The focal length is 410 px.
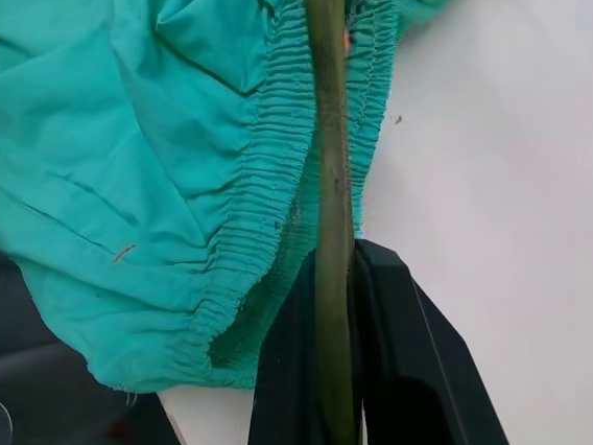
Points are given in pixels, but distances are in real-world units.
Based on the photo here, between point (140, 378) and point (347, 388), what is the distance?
7.4 centimetres

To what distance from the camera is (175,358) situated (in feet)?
0.368

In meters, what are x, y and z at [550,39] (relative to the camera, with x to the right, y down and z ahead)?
(0.148, -0.107, 0.230)

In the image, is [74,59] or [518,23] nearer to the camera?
[74,59]

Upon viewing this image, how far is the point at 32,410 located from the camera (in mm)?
281

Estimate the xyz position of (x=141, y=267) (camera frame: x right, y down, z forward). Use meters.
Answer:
(-0.044, 0.013, 0.118)

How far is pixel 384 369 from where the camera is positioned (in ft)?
0.201

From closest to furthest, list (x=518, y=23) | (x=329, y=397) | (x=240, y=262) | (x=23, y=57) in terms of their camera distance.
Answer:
1. (x=329, y=397)
2. (x=240, y=262)
3. (x=23, y=57)
4. (x=518, y=23)

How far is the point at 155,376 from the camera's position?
0.114 metres

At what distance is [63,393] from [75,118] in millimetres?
253

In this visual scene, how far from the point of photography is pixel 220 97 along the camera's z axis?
11.7cm

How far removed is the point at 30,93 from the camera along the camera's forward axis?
5.47 inches

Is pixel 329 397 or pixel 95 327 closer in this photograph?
pixel 329 397

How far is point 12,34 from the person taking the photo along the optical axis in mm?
152

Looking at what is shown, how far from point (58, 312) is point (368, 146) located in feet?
0.354

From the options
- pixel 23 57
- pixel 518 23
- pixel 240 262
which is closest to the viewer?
pixel 240 262

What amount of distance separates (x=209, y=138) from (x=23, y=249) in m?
0.071

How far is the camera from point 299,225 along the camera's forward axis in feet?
0.345

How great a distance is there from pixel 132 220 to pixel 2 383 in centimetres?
23.2

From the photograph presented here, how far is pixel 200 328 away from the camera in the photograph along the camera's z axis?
0.108m

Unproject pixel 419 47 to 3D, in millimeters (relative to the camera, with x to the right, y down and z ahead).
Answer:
(62, -88, 203)

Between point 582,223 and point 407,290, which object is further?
point 582,223

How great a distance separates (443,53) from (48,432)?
351 mm
